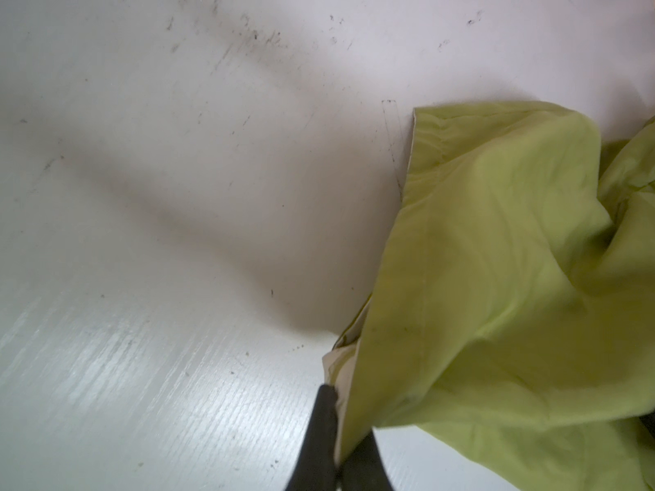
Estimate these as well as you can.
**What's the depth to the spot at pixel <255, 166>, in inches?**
6.3 in.

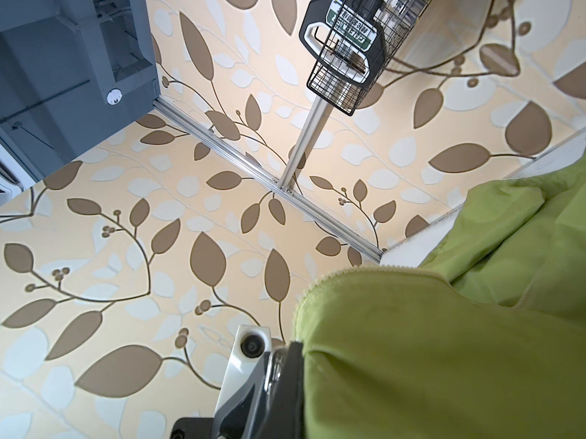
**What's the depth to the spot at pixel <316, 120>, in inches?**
24.2 in.

